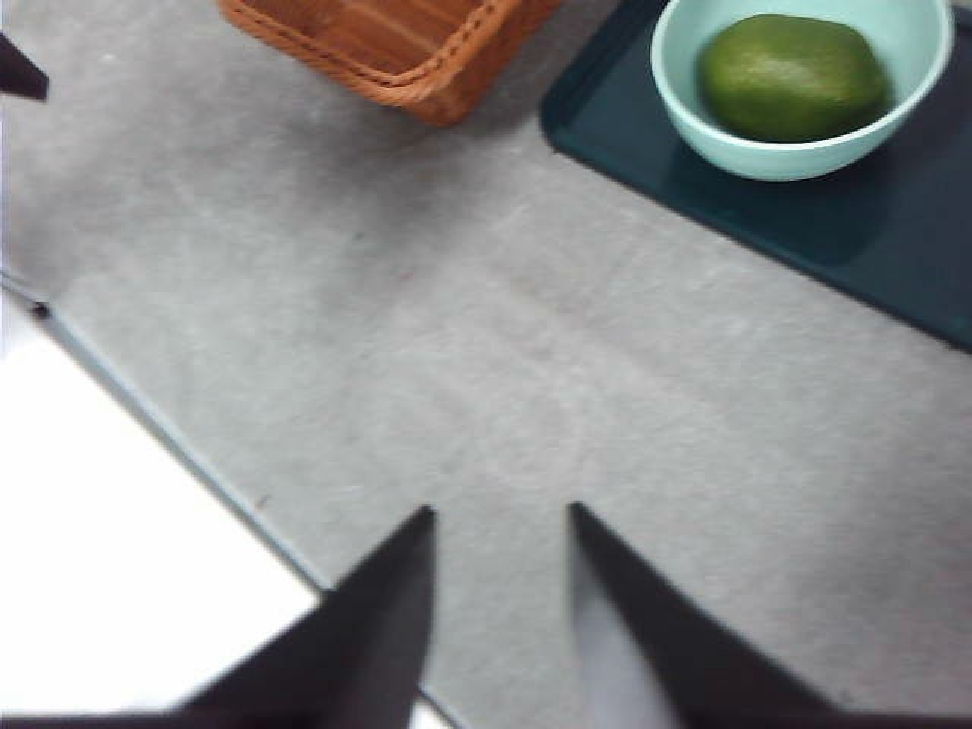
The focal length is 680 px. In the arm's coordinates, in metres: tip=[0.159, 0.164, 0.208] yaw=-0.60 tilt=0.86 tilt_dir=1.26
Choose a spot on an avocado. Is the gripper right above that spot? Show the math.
Avocado: pixel (795, 76)
Going straight down, the gripper lands at: (638, 621)
Gap right in the picture ≈ 0.092 m
Gap up in the picture ≈ 0.218 m
Picture right, in the arm's axes = (cos(yaw), sin(yaw)) = (cos(-0.60), sin(-0.60)) = (0.825, -0.565)
Picture up, in the arm's axes = (-sin(yaw), cos(yaw)) = (0.565, 0.825)
Move = gap right × picture right + gap up × picture up = 0.092 × (0.825, -0.565) + 0.218 × (0.565, 0.825) = (0.199, 0.128) m
Target = tip + move = (0.159, 0.164) + (0.199, 0.128) = (0.358, 0.292) m
Length of the move = √(0.199² + 0.128²) = 0.237 m
Lined up (within 0.02 m)? 0.237 ≥ 0.02, so no
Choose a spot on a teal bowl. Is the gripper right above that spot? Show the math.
Teal bowl: pixel (690, 116)
Going straight down, the gripper lands at: (638, 621)
Gap right in the picture ≈ 0.046 m
Gap up in the picture ≈ 0.202 m
Picture right, in the arm's axes = (cos(yaw), sin(yaw)) = (cos(-0.60), sin(-0.60)) = (0.825, -0.565)
Picture up, in the arm's axes = (-sin(yaw), cos(yaw)) = (0.565, 0.825)
Move = gap right × picture right + gap up × picture up = 0.046 × (0.825, -0.565) + 0.202 × (0.565, 0.825) = (0.152, 0.141) m
Target = tip + move = (0.159, 0.164) + (0.152, 0.141) = (0.311, 0.305) m
Length of the move = √(0.152² + 0.141²) = 0.207 m
Lined up (within 0.02 m)? 0.207 ≥ 0.02, so no
